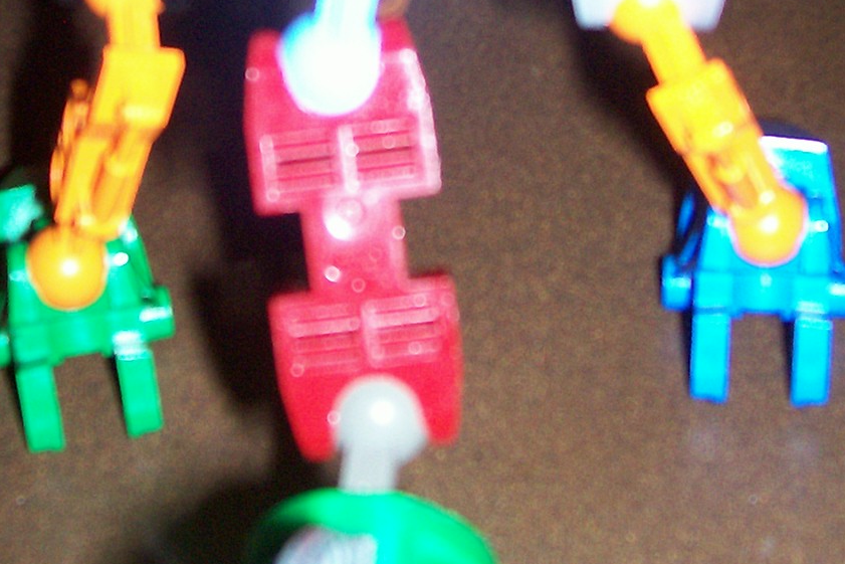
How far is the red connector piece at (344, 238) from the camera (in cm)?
22.3
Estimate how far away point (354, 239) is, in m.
0.216
